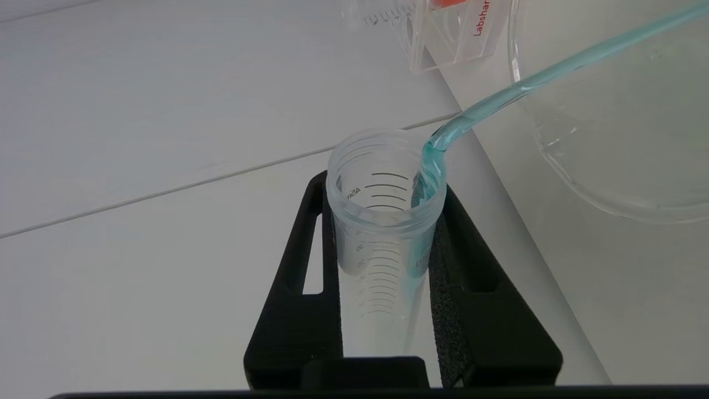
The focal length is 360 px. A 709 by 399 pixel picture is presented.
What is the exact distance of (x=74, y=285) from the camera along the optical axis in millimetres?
368

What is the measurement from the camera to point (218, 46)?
49.7 cm

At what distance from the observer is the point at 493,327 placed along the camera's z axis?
6.8cm

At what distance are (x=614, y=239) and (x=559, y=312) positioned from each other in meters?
0.100

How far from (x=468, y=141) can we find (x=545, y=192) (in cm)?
11.5

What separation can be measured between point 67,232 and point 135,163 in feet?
0.338

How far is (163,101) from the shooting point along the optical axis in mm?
461

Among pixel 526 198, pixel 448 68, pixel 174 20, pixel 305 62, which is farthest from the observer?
pixel 174 20

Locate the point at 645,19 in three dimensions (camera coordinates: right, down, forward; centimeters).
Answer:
(14.5, -8.7, 17.5)

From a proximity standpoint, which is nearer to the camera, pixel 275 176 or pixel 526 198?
pixel 526 198

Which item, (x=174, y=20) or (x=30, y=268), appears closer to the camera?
(x=30, y=268)

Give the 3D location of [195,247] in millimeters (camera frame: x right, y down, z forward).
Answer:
(-165, 53, 377)

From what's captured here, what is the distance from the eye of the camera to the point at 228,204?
39.6 cm

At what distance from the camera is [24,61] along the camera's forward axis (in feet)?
1.675

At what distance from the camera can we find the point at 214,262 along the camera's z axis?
0.367 metres

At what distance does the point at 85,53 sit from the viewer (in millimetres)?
510

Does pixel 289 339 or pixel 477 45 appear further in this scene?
pixel 477 45

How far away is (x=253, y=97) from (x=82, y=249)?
0.259 meters

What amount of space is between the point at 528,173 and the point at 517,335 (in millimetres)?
297

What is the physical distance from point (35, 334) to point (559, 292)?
1.648 feet

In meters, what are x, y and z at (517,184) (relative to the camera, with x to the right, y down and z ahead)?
(0.164, -0.012, 0.352)

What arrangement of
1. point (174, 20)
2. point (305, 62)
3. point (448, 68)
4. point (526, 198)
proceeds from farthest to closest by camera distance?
point (174, 20) > point (305, 62) > point (448, 68) > point (526, 198)

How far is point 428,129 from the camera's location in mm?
420
